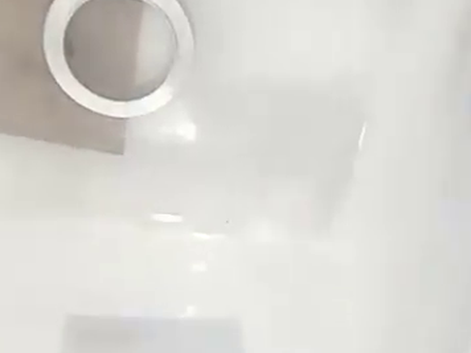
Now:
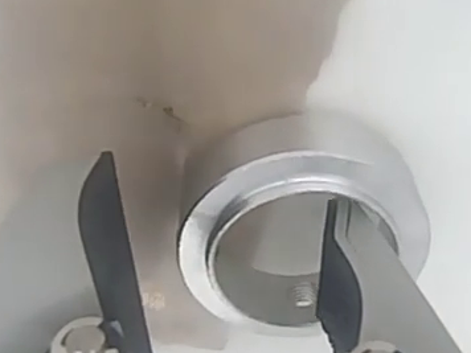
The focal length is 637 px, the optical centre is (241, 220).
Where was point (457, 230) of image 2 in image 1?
[262, 46]
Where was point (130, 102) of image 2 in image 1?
out of view
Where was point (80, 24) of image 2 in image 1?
out of view
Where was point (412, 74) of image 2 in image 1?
out of view
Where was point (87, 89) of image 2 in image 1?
out of view
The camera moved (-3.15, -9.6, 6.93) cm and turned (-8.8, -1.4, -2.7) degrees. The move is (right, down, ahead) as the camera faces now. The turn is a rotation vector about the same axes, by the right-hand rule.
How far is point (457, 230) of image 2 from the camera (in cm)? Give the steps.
Same point in image 1: (262, 46)
Lens distortion: small
With the camera's turn undone = (262, 46) rotated by (8.8, 1.4, 2.7) degrees = (290, -63)
Parallax in y = -63 - 230 = -293 px
Pixels from centre = -63 - 220 = -283 px
Depth = (focal length · move down - pixels from centre · move ahead) / parallax = (637 · (-9.6) - (-283) · 6.93) / (-293) = (-6115.2 - (-1961.19)) / (-293) = -4154.01 / (-293) = 14.2 cm
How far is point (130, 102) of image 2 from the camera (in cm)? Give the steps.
Same point in image 1: out of view, so can't triangulate
Estimated depth ≈ 12.0 cm
